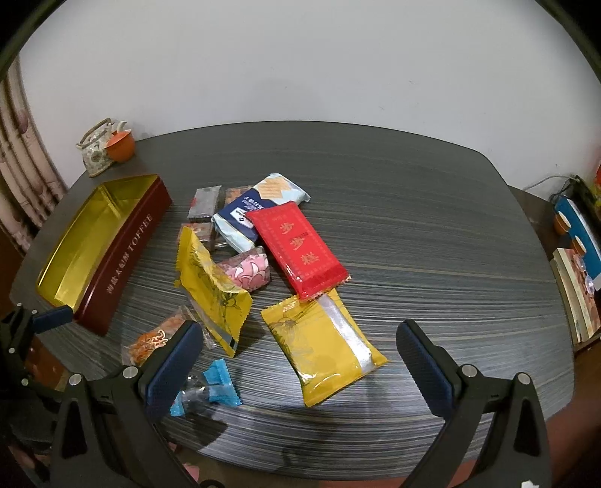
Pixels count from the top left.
(1) From where the camera sits, does the spot at pixel <322, 111> lie nearer than the spot at pixel <133, 261>? (Y/N)
Solution: N.
(2) Check whether the distance from the camera to the spot at pixel <312, 156> is below 0.6 m. (Y/N)
Solution: Y.
(3) Could you estimate how far the spot at pixel <274, 376> is from the camera? [meters]
Solution: 0.176 m.
(4) the depth at the spot at pixel <389, 396>? [meters]
Solution: 0.159 m.
